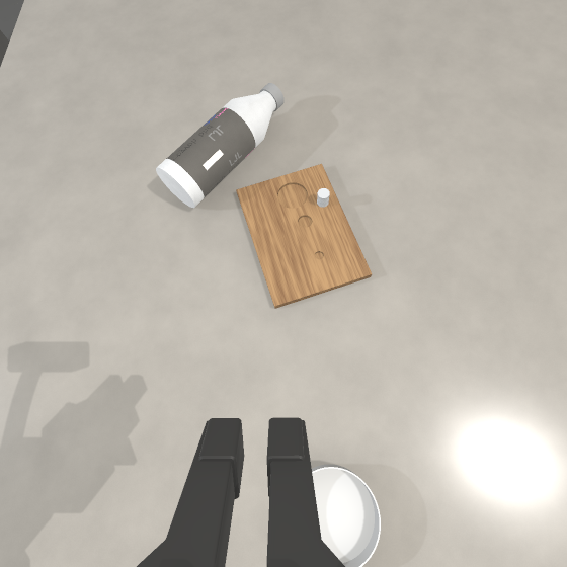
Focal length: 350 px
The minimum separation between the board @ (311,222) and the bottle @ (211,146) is 1.9 cm.
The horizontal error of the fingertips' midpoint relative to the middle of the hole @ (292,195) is 24.8 cm.
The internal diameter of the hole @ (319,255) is 1.0 cm.
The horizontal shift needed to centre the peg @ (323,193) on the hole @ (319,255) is 6.8 cm.
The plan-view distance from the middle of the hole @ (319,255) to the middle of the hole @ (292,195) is 8.4 cm.
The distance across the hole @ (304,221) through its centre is 1.7 cm.
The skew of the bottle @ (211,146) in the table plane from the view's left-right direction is 50°.
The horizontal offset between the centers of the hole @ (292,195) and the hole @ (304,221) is 3.8 cm.
